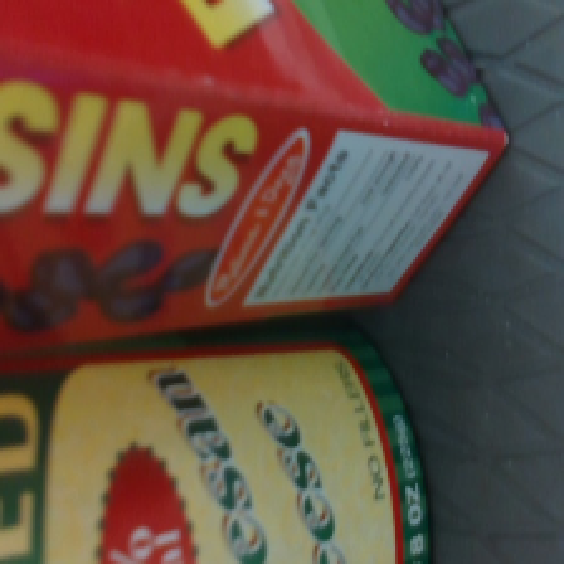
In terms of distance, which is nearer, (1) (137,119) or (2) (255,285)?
(1) (137,119)

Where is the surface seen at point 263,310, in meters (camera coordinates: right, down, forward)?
(-0.005, 0.003, 0.111)

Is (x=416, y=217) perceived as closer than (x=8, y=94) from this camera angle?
No

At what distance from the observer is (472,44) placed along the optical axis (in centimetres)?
12.0

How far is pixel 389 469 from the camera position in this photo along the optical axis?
122 millimetres

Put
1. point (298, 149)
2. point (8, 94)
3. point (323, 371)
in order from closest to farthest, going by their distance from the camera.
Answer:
1. point (8, 94)
2. point (298, 149)
3. point (323, 371)

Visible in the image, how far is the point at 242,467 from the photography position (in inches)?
3.98

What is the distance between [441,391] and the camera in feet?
0.41

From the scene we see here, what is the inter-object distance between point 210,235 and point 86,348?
0.080ft

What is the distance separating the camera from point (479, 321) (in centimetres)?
12.0

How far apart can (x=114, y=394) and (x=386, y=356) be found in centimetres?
6.3

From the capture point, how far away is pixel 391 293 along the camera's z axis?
13.1 centimetres

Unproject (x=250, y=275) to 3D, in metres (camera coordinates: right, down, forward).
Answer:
(-0.007, -0.001, 0.101)

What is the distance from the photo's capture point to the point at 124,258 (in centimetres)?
8.4

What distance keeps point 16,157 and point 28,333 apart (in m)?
0.02

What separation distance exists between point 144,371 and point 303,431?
0.097 ft

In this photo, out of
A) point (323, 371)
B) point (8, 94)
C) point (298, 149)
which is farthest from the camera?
point (323, 371)

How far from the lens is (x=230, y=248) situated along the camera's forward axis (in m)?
0.09

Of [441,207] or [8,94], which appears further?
[441,207]

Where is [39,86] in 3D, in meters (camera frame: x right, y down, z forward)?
(-0.025, -0.013, 0.063)

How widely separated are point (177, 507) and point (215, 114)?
40 millimetres

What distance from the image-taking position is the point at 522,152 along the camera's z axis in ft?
0.37
